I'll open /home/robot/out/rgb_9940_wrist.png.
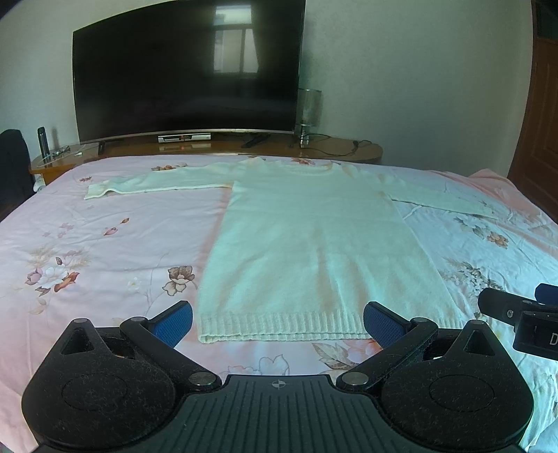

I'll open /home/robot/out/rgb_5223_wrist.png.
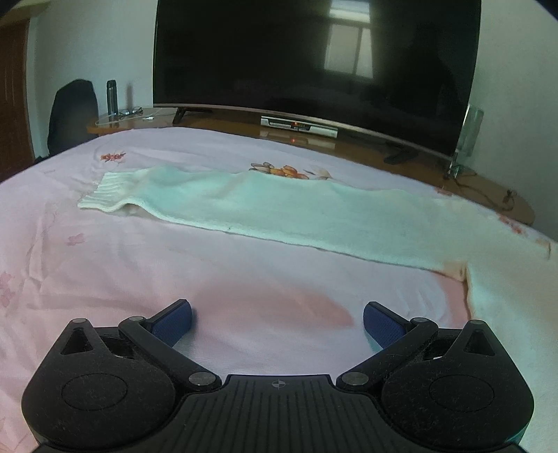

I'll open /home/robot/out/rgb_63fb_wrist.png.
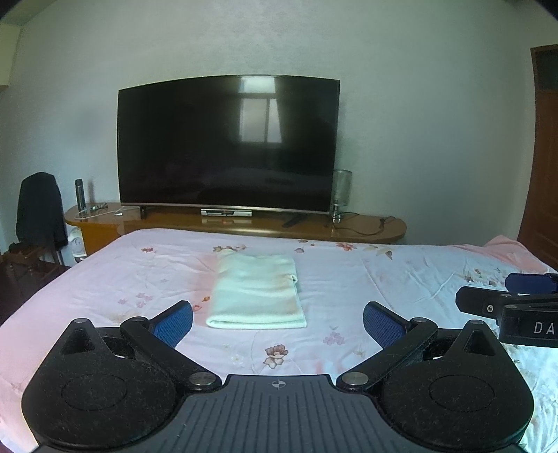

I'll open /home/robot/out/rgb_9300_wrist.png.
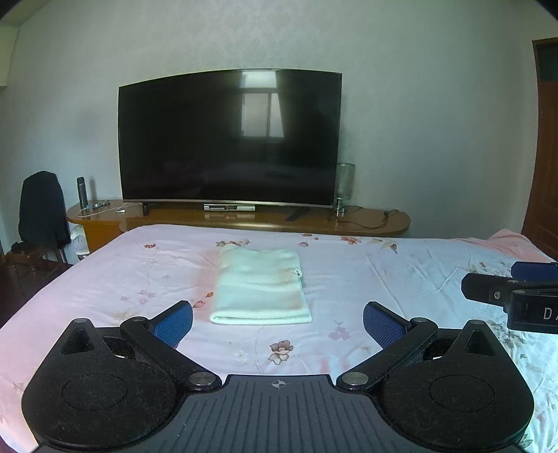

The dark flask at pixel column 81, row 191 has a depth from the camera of 135.1 centimeters.
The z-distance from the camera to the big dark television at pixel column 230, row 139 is 117.8 centimeters.
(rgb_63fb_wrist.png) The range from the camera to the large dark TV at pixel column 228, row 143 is 118.8 centimeters.
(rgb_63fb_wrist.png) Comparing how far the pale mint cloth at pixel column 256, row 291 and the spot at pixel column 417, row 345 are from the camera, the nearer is the spot at pixel column 417, row 345.
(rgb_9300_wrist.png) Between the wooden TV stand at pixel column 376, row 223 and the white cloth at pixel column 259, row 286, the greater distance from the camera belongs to the wooden TV stand.
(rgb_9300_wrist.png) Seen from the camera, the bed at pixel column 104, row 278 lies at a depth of 52.0 centimeters.
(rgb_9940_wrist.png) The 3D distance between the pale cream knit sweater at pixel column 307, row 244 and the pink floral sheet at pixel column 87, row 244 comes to 37.2 centimeters.
